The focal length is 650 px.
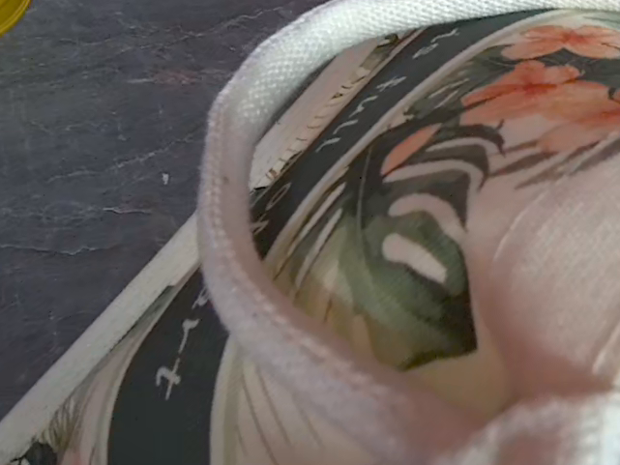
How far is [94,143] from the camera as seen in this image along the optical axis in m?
0.433

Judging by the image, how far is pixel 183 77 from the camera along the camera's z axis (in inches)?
17.63

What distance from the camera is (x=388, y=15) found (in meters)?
0.174

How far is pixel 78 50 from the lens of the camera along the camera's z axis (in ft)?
1.496

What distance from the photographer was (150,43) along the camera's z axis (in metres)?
0.458

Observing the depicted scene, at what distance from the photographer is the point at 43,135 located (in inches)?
17.15

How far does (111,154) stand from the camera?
0.429m

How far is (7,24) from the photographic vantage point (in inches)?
18.10

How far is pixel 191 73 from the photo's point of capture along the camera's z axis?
448 millimetres
